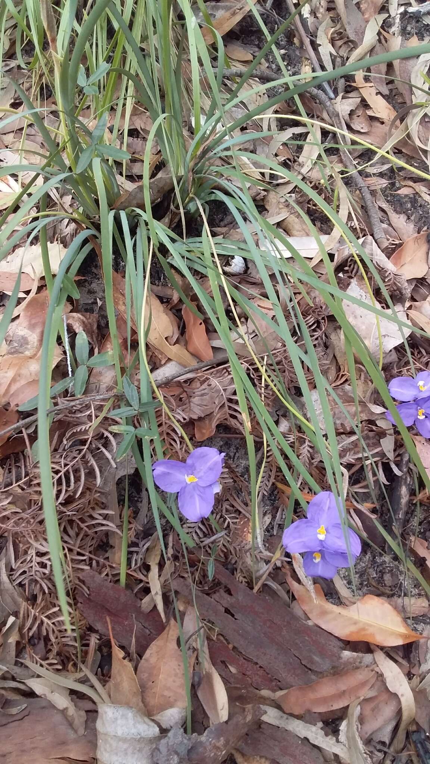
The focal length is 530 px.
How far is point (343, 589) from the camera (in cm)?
33.3
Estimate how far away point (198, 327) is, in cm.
36.3
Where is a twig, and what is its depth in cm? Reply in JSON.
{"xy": [354, 172], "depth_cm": 42.2}
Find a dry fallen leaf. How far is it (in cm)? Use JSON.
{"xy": [354, 617], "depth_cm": 31.9}
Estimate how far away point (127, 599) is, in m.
0.311
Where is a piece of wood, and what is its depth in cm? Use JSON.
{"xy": [265, 632], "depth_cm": 31.0}
